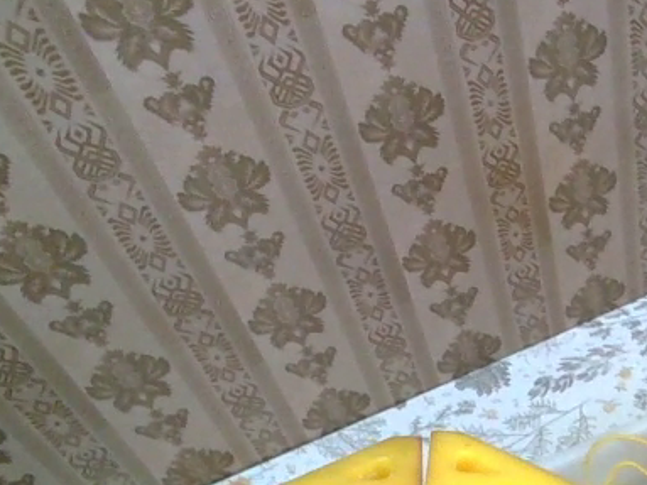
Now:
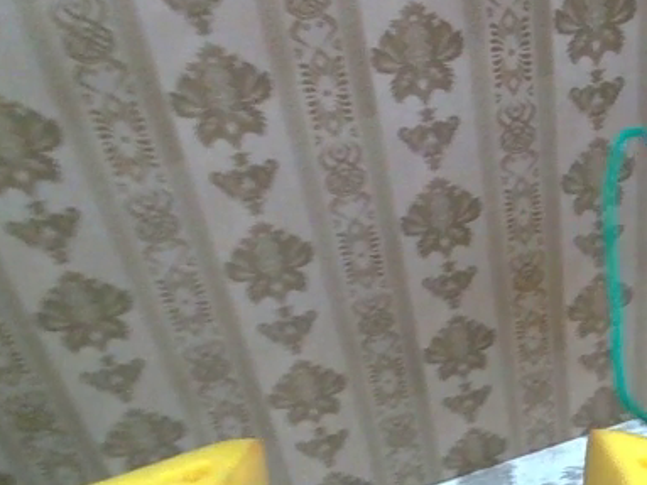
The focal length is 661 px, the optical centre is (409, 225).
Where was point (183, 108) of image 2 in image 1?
[97, 30]
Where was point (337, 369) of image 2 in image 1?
[314, 288]
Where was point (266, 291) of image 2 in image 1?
[226, 217]
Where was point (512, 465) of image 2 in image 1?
[507, 362]
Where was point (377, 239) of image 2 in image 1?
[336, 149]
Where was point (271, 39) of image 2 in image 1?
out of view
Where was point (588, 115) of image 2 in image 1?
out of view
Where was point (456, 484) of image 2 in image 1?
[453, 386]
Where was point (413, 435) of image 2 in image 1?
[402, 344]
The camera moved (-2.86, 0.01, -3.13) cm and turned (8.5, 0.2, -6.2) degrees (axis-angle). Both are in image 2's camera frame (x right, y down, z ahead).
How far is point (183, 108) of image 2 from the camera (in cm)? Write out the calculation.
In image 1: (97, 30)
Lens distortion: small
With the camera's turn undone = (97, 30) rotated by (-8.5, -0.2, 6.2) degrees = (122, 101)
Disparity in x = 122 - 183 = -61 px
Pixels from centre = 122 - 409 = -287 px
Depth = (focal length * move right - pixels from centre * move ahead) / disparity = (661 * (-2.86) - (-287) * (-3.13)) / (-61) = (-1890.46 - 898.31) / (-61) = -2788.77 / (-61) = 45.7 cm
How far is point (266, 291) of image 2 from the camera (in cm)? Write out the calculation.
In image 1: (226, 217)
Lens distortion: small
With the camera's turn undone = (226, 217) rotated by (-8.5, -0.2, 6.2) degrees = (219, 295)
Disparity in x = 219 - 266 = -47 px
Pixels from centre = 219 - 409 = -190 px
Depth = (focal length * move right - pixels from centre * move ahead) / disparity = (661 * (-2.86) - (-190) * (-3.13)) / (-47) = (-1890.46 - 594.7) / (-47) = -2485.16 / (-47) = 52.9 cm
